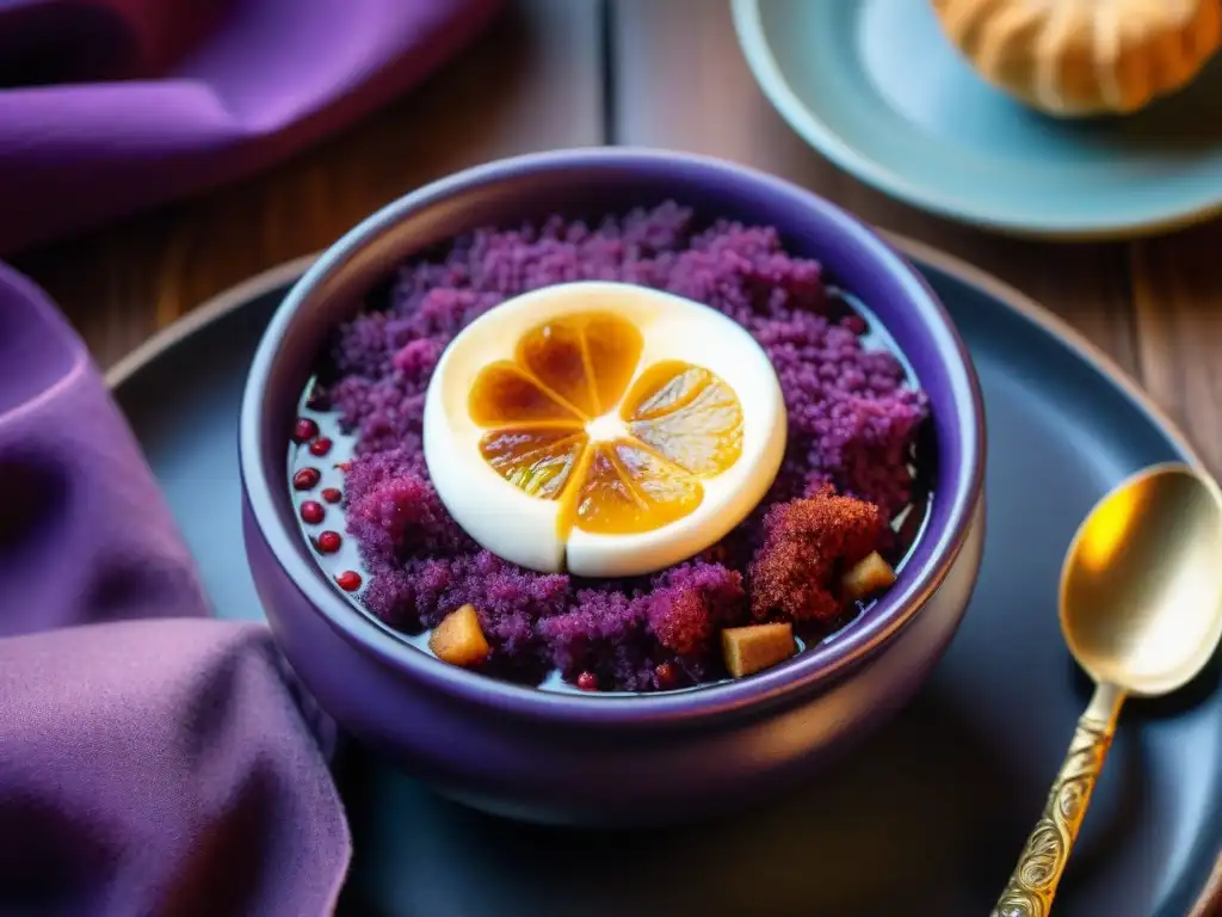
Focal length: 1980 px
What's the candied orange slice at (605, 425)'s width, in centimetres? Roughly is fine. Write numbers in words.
five centimetres
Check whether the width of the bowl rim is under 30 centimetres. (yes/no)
yes
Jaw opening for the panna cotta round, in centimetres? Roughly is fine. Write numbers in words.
six centimetres
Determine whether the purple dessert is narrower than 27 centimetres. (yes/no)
yes
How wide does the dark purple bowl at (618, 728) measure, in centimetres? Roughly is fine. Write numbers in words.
twelve centimetres
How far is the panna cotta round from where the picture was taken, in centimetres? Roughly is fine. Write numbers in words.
thirty-six centimetres
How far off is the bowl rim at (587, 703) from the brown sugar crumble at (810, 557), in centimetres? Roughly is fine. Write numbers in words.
five centimetres
